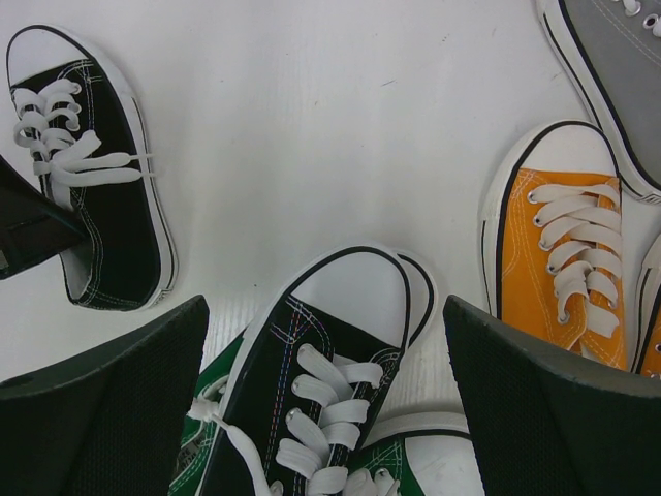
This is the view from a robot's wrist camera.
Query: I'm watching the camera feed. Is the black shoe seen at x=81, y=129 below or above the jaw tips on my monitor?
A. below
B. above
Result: B.
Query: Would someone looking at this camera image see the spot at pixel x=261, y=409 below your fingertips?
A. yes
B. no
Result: A.
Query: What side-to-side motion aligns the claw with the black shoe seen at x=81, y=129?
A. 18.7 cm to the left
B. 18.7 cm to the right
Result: A.
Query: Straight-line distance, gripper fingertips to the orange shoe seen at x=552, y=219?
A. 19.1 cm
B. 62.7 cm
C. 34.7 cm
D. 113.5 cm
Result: A.
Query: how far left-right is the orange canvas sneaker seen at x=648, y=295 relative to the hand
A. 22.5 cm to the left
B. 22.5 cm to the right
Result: B.
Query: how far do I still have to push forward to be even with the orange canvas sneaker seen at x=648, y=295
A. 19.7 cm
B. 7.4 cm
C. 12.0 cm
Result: B.
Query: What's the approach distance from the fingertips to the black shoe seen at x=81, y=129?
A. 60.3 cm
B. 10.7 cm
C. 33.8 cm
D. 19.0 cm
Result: D.
